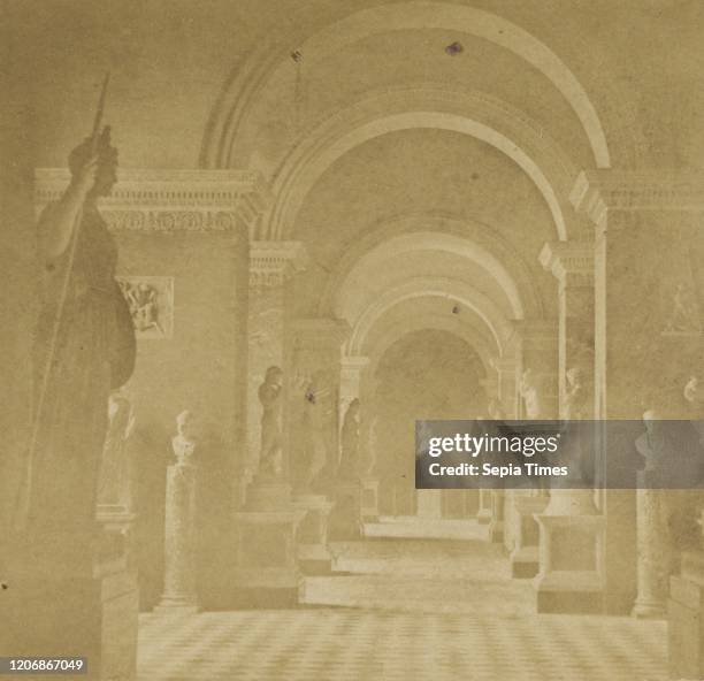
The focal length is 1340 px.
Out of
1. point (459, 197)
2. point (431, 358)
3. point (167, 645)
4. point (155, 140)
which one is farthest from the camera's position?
point (431, 358)

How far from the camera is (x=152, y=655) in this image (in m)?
10.8

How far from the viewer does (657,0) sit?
45.2 ft

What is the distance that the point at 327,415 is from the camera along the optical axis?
24.4m

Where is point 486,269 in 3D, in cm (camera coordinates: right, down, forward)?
(284, -150, 2836)

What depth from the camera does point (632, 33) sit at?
14.2 metres

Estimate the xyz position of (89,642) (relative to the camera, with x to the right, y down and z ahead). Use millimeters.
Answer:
(-1559, 1791, 7938)

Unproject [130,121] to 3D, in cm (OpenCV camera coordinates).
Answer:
(-235, -233, 1422)

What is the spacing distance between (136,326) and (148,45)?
9.74 feet

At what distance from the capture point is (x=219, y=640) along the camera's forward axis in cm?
1192

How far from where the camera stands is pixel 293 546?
15.3m

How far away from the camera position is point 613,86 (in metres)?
14.5

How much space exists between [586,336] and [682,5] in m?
6.17

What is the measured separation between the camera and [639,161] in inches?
572

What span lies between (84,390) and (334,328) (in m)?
15.6

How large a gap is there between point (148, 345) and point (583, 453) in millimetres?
5124

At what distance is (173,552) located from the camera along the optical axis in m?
14.0

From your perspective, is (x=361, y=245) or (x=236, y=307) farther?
(x=361, y=245)

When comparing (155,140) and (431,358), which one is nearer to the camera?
(155,140)

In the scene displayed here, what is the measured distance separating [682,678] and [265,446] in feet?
26.7

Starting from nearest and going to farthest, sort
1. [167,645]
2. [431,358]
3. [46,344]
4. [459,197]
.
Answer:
[46,344], [167,645], [459,197], [431,358]

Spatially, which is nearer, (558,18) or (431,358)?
(558,18)

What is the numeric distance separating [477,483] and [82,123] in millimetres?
20168
